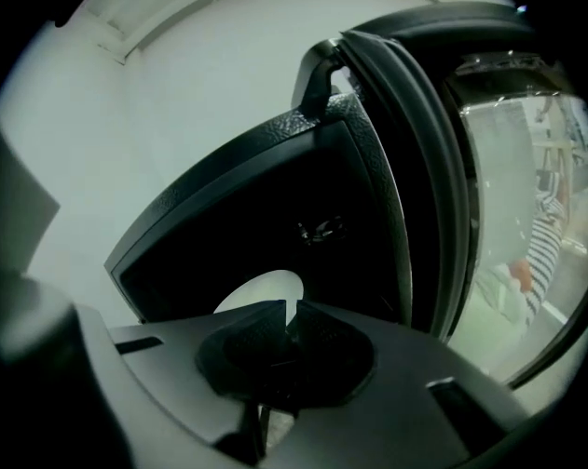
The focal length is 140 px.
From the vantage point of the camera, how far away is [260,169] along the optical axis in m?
0.092

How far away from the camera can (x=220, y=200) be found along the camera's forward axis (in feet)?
0.325

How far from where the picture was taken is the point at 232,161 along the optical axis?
0.090 meters

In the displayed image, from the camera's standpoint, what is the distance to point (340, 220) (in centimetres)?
14.1

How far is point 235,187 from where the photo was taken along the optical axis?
3.75 inches

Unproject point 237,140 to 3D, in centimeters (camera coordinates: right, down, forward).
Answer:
(-4.1, -6.8, 8.6)

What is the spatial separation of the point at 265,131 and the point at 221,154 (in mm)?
36

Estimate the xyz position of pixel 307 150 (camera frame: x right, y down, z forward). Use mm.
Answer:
(10, -58, 89)

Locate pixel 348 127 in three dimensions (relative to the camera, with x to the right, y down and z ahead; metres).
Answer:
(0.039, -0.076, 0.083)

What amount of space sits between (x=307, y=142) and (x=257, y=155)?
36 millimetres

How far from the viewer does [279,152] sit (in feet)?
0.292

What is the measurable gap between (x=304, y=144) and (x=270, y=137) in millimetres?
24

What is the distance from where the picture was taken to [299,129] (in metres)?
0.085

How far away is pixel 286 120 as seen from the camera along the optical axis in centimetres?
8.3

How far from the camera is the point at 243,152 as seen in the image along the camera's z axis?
89mm

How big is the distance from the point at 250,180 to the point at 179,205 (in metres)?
0.066
